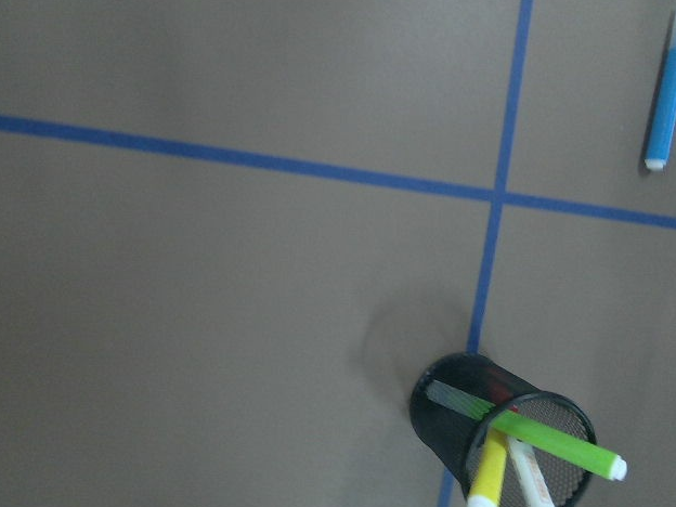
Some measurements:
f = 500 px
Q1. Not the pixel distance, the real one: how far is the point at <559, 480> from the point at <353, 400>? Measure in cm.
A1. 14.4 centimetres

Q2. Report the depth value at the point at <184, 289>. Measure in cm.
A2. 33.9 centimetres

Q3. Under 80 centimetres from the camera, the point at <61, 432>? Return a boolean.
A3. true

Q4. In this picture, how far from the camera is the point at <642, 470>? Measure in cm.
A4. 43.4 centimetres

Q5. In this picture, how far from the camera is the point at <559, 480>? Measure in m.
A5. 0.313 metres

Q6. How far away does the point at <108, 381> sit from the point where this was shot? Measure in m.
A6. 0.336 metres

